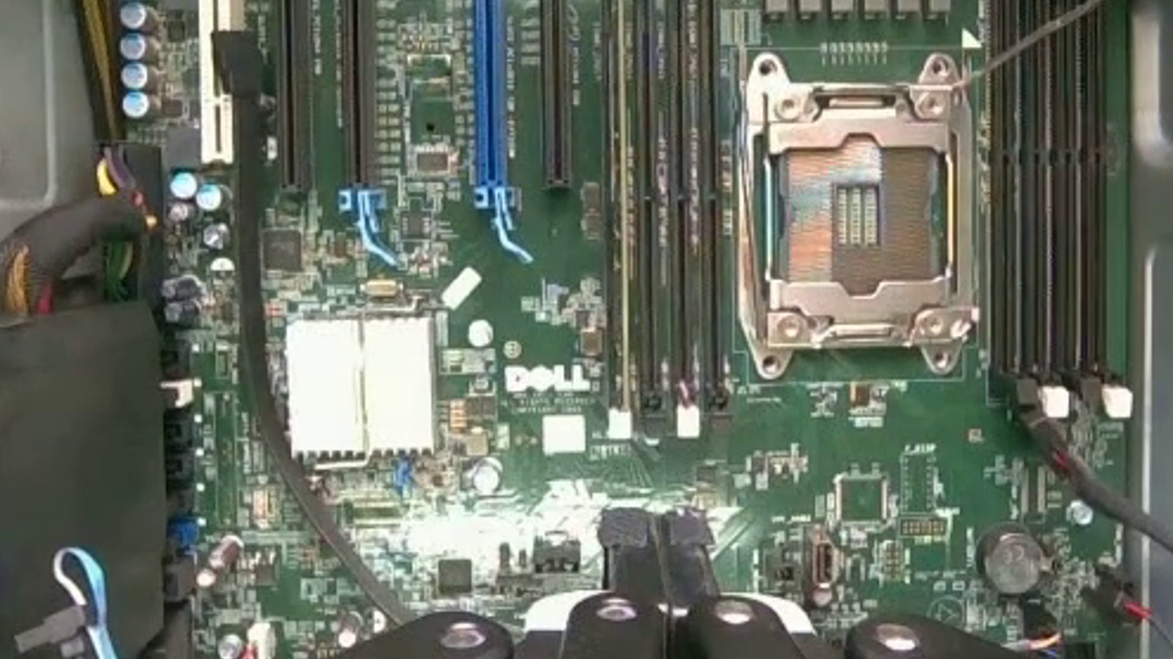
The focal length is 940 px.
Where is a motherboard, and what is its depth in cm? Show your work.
Location: (645, 221)
Edge pixels: (169, 200), (1124, 180)
Span in pixels = √((1124 − 169)² + (200 − 180)²) = 955 px
Physical span ≈ 30.8 cm
Depth = focal length × physical span / span in pixels = 940 × 30.8 / 955 = 30.3 cm
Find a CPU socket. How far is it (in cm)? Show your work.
Location: (856, 174)
Edge pixels: (856, 84), (856, 347)
Span in pixels = 347 − 84 = 263 px
Physical span ≈ 8.4 cm
Depth = focal length × physical span / span in pixels = 940 × 8.4 / 263 = 30.0 cm
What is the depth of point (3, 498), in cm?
19.6
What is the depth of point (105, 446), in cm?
23.9
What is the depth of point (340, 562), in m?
0.300
